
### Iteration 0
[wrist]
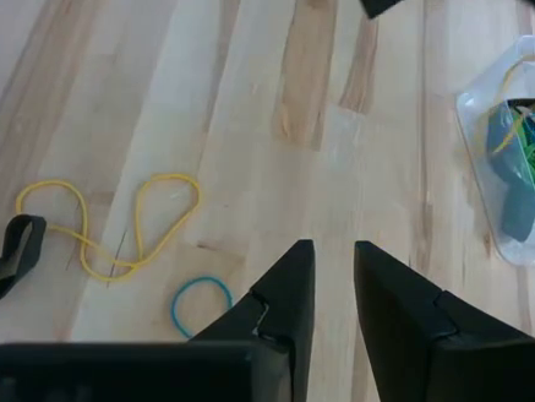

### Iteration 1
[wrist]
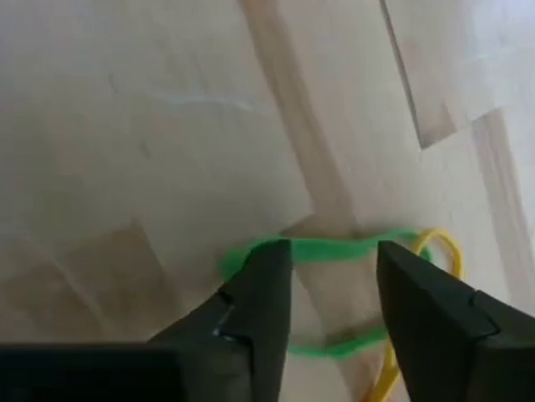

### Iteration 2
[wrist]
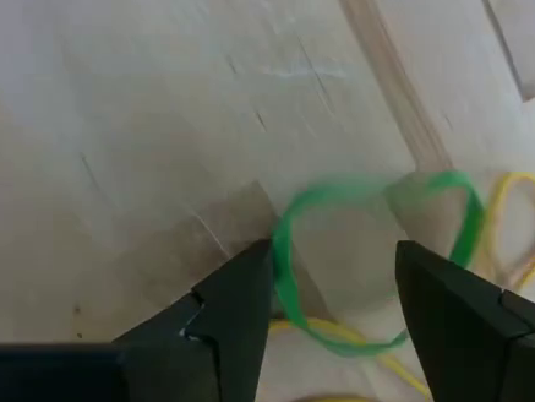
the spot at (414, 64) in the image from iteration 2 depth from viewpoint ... 113mm

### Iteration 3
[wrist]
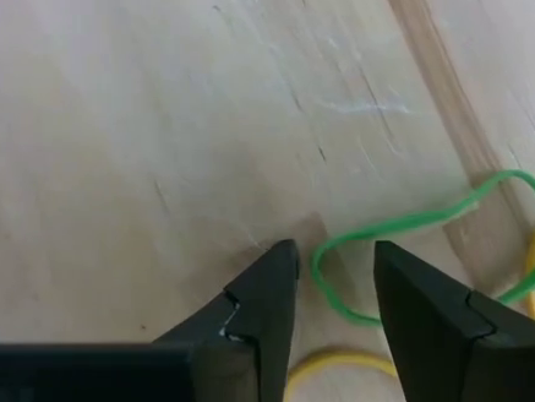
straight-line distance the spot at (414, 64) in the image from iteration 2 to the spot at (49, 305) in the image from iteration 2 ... 117mm
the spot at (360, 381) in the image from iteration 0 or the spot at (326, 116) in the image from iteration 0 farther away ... The spot at (326, 116) in the image from iteration 0

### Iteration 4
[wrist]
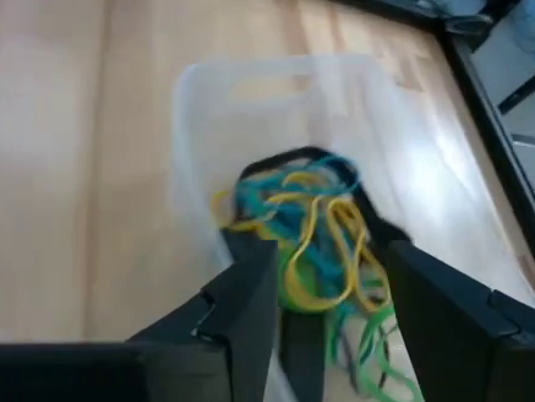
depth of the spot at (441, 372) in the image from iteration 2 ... 79mm
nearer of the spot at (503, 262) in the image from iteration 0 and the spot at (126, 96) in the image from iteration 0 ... The spot at (126, 96) in the image from iteration 0
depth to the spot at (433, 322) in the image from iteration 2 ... 82mm
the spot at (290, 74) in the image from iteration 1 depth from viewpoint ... 107mm
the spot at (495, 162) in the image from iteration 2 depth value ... 119mm
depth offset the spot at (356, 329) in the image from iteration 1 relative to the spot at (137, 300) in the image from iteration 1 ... 25mm
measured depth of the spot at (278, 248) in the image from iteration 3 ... 98mm
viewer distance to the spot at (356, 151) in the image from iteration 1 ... 118mm
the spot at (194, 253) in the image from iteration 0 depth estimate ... 261mm
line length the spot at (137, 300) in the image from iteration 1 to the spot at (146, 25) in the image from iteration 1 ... 64mm
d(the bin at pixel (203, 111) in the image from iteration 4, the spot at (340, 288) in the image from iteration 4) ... 152mm
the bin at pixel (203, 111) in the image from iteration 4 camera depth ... 276mm
